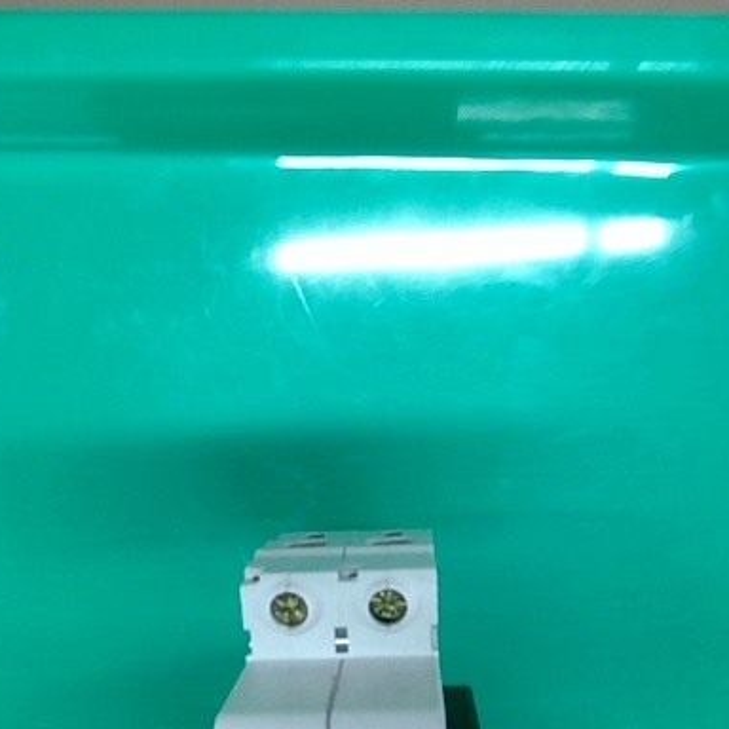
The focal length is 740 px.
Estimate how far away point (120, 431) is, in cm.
20.9
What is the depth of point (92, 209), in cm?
20.0
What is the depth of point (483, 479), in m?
0.211
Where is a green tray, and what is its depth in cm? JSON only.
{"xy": [614, 302], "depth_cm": 20.4}
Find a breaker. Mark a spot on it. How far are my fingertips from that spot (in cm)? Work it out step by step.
Where the fingertips would meet: pixel (352, 726), depth: about 16.4 cm
Breaker: pixel (331, 726), depth: about 11.4 cm
Ahead = object depth - fingertip depth = 11.4 - 16.4 = -5.0 cm
Right of the fingertips: about 0.0 cm
Down from the fingertips: about -1.8 cm
Straight-line distance = sqrt(ahead^2 + right^2 + down^2) = sqrt((-5.0)^2 + 0.0^2 + (-1.8)^2) = 5.3 cm
